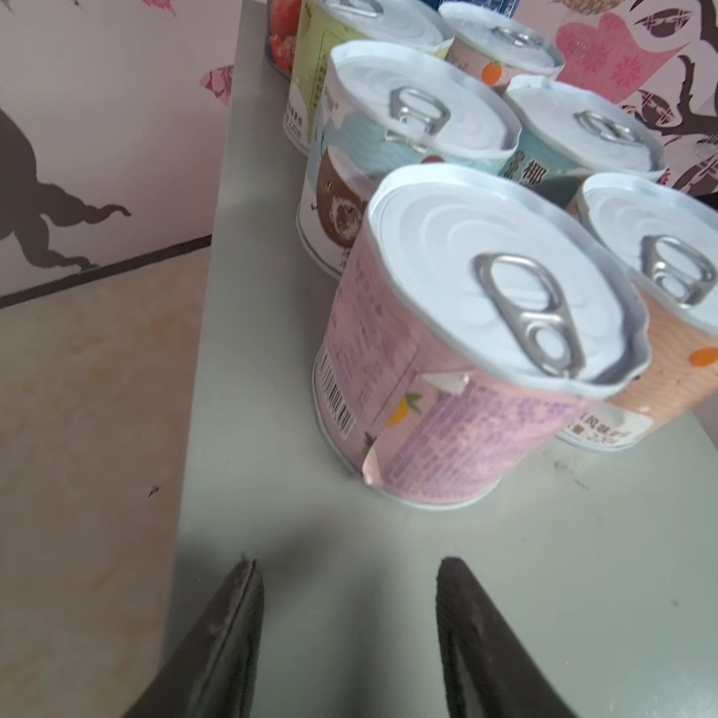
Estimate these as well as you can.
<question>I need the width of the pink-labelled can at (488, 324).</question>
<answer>Roughly 6.5 cm</answer>
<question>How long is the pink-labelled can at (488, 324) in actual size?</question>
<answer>Roughly 9.2 cm</answer>
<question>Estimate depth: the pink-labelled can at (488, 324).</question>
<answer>Roughly 8.5 cm</answer>
